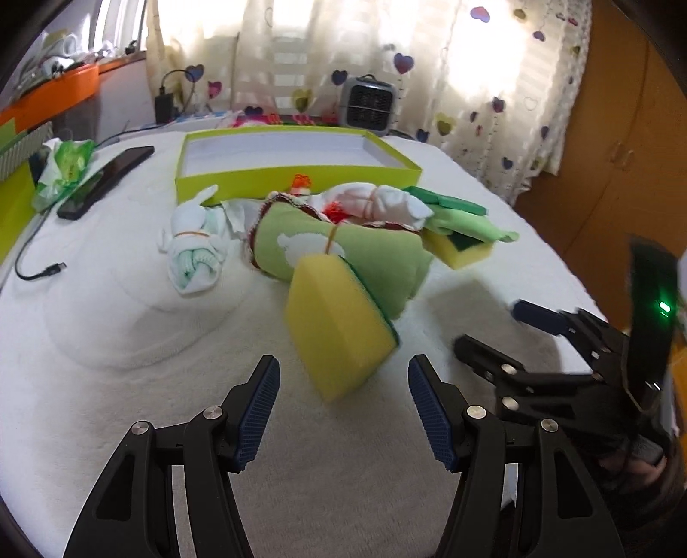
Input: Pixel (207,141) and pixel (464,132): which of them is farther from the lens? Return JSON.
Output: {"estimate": "pixel (464,132)"}
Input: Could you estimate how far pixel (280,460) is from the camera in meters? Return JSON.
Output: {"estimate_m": 0.105}
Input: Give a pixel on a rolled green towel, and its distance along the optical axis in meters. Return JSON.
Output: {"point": [348, 253], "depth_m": 0.146}
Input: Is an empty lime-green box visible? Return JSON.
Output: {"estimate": true}
